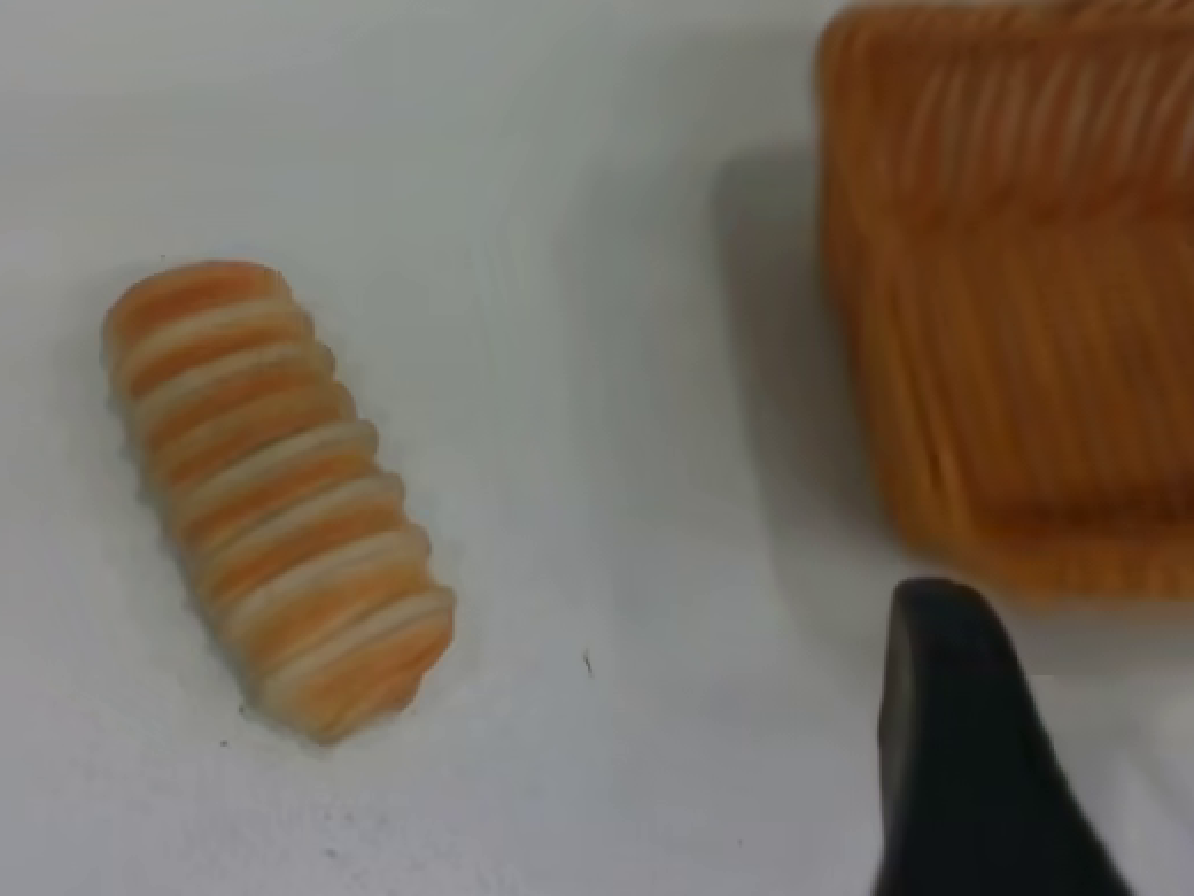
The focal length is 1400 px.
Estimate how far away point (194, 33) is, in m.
0.497
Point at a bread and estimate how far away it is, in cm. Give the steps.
Location: (304, 557)
Opposite edges: (164, 272), (385, 714)
Size in pixels = √((385 − 164)² + (714 − 272)²) = 494 px
Real size ≈ 14.3 cm
Depth = focal length × real size ÷ size in pixels = 1400 × 14.3 ÷ 494 = 40.5 cm
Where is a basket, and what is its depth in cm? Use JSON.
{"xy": [1084, 189], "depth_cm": 52.4}
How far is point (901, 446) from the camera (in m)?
0.437
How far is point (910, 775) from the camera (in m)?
0.094
